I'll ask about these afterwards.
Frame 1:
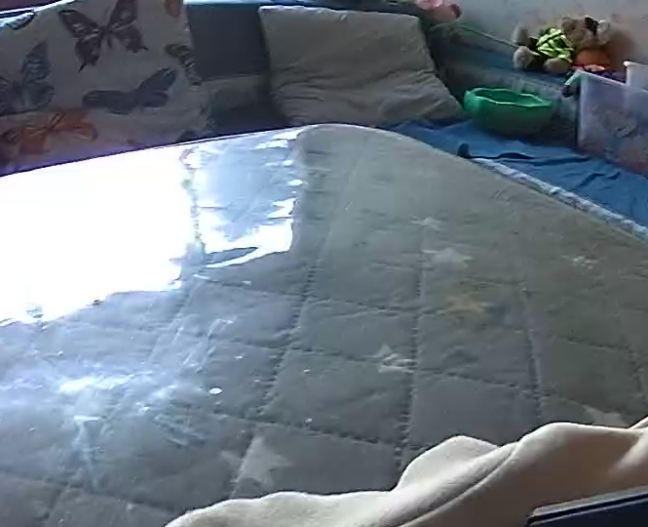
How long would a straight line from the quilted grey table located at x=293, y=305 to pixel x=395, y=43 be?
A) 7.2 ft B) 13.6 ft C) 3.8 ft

A)

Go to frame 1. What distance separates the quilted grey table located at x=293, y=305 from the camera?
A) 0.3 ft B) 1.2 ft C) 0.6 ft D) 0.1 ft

B)

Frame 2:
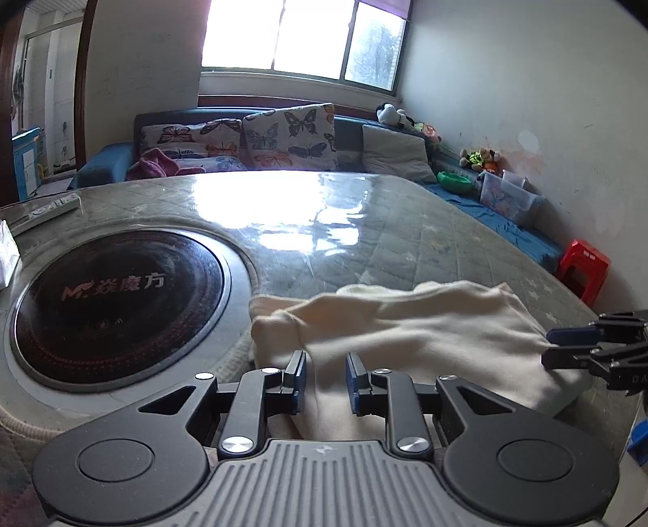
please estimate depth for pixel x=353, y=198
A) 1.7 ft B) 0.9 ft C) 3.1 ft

A)

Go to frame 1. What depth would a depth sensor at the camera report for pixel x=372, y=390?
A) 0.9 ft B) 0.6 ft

A)

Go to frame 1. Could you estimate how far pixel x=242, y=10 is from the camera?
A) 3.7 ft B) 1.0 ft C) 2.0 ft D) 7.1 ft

D)

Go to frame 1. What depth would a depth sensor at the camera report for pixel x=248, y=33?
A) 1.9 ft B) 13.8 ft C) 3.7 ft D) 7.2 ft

D)

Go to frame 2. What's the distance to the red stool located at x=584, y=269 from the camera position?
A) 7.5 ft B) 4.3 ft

B)

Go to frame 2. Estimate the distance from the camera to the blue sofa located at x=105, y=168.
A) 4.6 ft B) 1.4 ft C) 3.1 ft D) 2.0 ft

C)

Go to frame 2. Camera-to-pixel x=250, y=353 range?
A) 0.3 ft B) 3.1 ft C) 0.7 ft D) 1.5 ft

C)

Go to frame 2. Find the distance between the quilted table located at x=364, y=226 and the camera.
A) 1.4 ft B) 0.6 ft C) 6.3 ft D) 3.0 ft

A)

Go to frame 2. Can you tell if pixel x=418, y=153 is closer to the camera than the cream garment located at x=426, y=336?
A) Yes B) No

B)

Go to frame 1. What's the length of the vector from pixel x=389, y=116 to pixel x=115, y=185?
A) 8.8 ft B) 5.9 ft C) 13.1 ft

B)

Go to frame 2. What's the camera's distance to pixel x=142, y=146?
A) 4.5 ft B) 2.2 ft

A)

